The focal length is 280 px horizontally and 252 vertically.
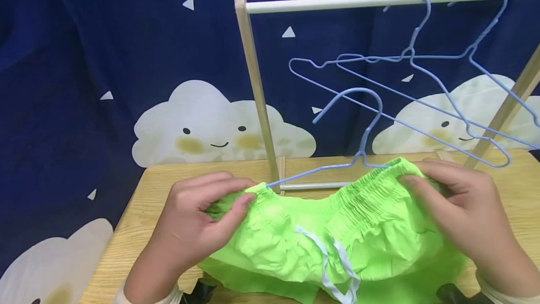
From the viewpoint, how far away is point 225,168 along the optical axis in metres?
0.731

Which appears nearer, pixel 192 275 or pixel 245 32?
pixel 245 32

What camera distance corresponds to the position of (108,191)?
1.973ft

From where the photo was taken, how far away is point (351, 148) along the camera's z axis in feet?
2.214

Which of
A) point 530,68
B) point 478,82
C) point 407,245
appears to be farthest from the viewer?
point 478,82

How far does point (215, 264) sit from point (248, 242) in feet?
0.677

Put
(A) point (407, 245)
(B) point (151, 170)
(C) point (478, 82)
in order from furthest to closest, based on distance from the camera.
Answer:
(B) point (151, 170)
(C) point (478, 82)
(A) point (407, 245)

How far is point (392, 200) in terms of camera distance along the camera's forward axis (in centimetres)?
31.2

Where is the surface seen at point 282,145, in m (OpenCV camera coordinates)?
(0.033, -0.020, 0.701)

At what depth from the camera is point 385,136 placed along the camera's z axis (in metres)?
0.651

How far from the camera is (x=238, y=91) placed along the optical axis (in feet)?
1.912

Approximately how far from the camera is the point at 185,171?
738 millimetres

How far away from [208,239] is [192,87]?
396 millimetres

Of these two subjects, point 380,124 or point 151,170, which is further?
point 151,170

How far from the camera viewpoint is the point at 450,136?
63.7 centimetres

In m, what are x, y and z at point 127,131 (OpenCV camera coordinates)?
(-0.312, -0.051, 0.640)

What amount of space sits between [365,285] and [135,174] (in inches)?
23.07

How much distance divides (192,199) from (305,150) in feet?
1.495

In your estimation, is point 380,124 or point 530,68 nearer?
point 530,68

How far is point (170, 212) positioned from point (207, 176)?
6.0cm

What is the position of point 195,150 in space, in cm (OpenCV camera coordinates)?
(-18.7, -0.6, 72.5)

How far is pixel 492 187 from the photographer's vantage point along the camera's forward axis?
0.263 meters

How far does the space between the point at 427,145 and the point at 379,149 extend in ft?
0.380
